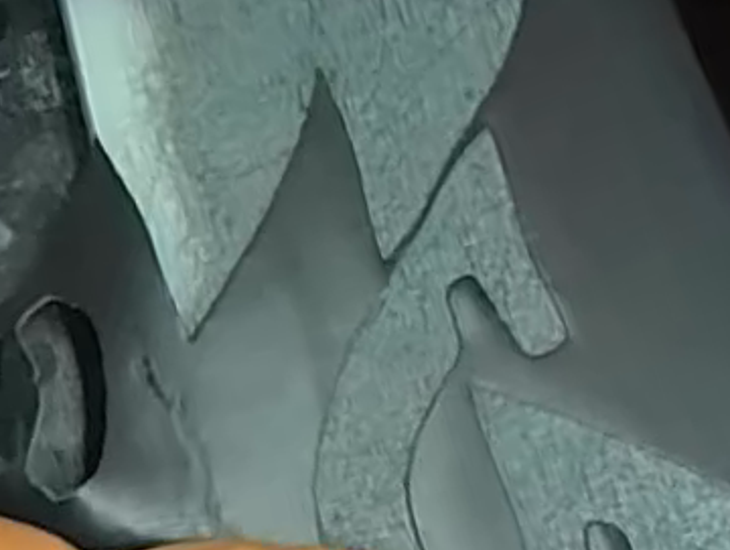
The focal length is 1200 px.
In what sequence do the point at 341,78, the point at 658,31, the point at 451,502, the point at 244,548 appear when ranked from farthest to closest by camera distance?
the point at 658,31, the point at 341,78, the point at 451,502, the point at 244,548

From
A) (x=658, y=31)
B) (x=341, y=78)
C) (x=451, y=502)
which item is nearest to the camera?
(x=451, y=502)

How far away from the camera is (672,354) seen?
1.531 feet

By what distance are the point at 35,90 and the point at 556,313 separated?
222 millimetres

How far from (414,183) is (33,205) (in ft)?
0.492

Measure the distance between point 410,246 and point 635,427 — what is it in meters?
0.102

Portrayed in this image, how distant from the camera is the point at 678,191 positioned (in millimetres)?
502

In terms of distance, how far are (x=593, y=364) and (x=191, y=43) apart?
0.631 feet

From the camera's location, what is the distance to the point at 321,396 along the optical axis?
428 mm

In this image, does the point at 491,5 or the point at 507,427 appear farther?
the point at 491,5

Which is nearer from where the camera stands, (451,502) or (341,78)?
(451,502)

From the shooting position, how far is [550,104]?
1.614ft

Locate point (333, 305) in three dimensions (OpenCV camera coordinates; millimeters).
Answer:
(-12, 11, 437)

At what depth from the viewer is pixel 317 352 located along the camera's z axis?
0.430m

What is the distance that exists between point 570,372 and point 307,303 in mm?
99

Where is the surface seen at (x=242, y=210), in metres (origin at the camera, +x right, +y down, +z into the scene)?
(-0.046, -0.024, 0.445)

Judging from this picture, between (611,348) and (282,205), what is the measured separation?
131 mm

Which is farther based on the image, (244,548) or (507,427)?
(507,427)

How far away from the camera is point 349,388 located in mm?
431

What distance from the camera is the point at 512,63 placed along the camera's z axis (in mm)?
489

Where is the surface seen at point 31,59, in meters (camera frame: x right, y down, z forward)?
(-0.137, -0.089, 0.479)

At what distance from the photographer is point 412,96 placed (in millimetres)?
473

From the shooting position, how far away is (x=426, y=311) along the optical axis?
1.462ft
